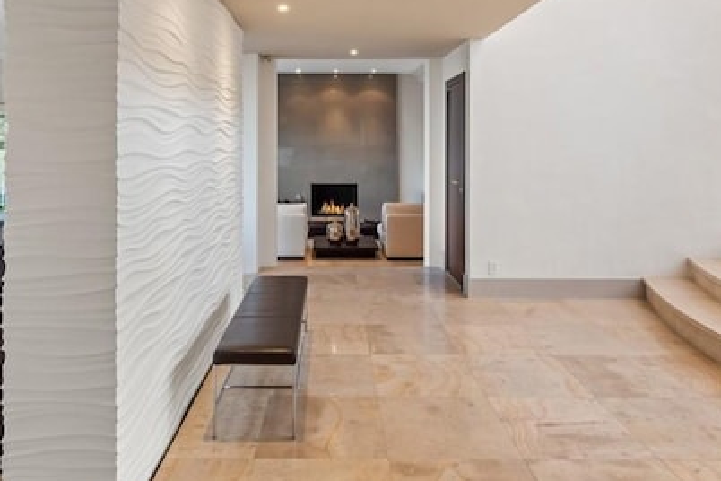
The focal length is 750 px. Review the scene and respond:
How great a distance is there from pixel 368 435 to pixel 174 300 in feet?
3.91

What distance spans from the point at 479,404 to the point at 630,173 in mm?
4148

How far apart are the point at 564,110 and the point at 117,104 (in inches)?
228

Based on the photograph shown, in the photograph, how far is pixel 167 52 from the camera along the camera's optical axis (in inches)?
140

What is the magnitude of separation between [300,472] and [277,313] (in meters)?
1.20

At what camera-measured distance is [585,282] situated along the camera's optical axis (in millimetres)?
7627

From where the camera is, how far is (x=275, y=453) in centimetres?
357

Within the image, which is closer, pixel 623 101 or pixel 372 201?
pixel 623 101

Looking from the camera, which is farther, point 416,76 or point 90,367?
point 416,76

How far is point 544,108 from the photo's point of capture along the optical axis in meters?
7.58

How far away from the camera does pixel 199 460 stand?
137 inches

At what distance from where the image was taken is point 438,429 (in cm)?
390

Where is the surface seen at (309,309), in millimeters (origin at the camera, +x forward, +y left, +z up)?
(6989, 482, -643)

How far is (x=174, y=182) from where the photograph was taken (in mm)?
3756

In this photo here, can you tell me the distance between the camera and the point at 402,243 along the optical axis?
10.4 meters

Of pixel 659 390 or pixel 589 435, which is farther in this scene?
pixel 659 390

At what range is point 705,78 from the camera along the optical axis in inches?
295

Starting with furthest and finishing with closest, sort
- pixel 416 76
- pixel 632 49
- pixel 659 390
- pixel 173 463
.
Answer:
pixel 416 76 > pixel 632 49 > pixel 659 390 > pixel 173 463

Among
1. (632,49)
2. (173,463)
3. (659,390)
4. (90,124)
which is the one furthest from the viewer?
(632,49)

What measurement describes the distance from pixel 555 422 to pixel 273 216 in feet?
19.6

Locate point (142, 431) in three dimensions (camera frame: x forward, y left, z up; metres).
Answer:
(3.10, 0.91, -0.80)

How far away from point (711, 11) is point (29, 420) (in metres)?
7.19

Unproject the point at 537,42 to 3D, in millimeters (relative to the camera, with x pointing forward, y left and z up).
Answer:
(7530, -1748, 1972)
